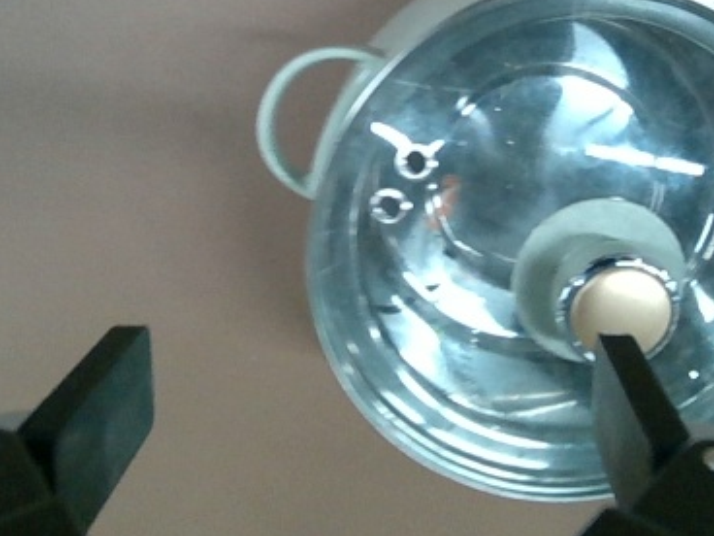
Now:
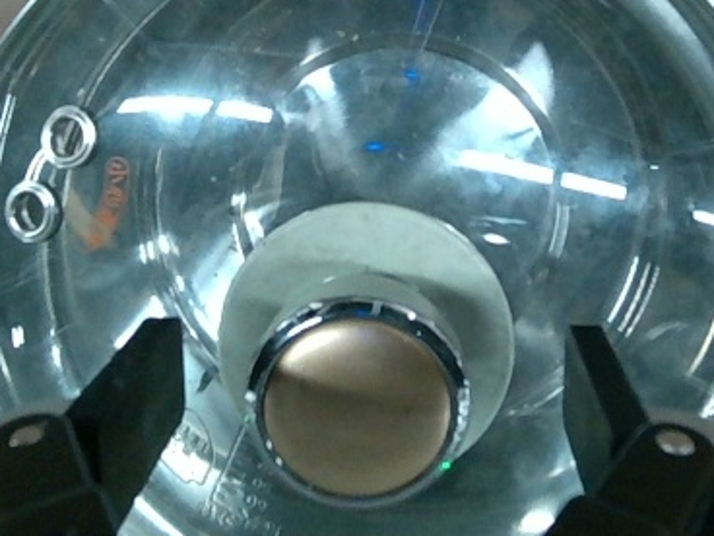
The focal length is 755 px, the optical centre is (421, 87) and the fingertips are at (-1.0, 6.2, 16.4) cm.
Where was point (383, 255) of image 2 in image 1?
[616, 228]
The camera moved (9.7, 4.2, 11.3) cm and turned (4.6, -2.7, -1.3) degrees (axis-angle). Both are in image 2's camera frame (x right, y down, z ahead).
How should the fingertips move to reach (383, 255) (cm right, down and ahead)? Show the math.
Match in image 1: (616, 228)
Lens distortion: small
With the camera's turn undone = (616, 228) rotated by (-4.6, 2.7, 1.3) degrees = (654, 299)
Disparity in x = 654 - 383 = 271 px
Pixels from centre = 654 - 421 = 233 px
Depth = (focal length · move right - pixels from centre · move ahead) / disparity = (755 · 9.7 - 233 · 11.3) / 271 = (7323.5 - 2632.9) / 271 = 4690.6 / 271 = 17.3 cm
Right of the camera = (x - centre x) · depth / focal length = (383 - 421) · 17.3 / 755 = -0.9 cm
Down from the camera = (y - centre y) · depth / focal length = (255 - 87) · 17.3 / 755 = 3.8 cm
From the fingertips = (right, down, depth) - fingertips = (-0.9, 3.8, 17.3) - (-1.0, 6.2, 16.4) = (0.1, -2.4, 0.9) cm
Would the fingertips close on that exact spot? no
